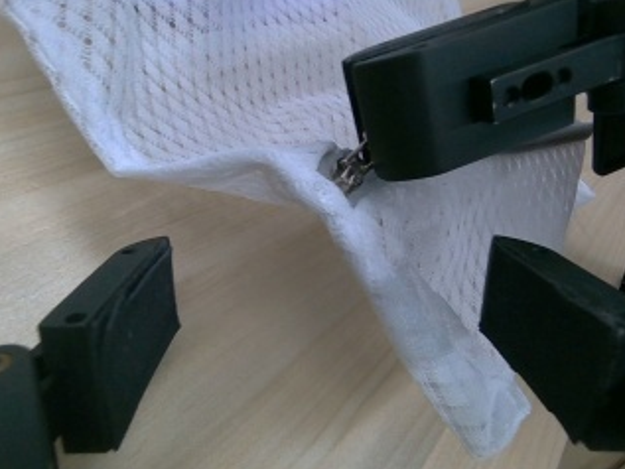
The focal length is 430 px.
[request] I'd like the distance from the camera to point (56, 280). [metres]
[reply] ~0.109 metres
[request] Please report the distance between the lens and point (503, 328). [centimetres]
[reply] ~9.1 centimetres
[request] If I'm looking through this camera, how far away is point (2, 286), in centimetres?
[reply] ~10.2 centimetres
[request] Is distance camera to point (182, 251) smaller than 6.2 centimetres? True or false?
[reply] False
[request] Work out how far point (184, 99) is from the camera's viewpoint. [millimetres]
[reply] ~148 millimetres
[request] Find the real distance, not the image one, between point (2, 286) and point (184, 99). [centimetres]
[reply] ~8.3 centimetres
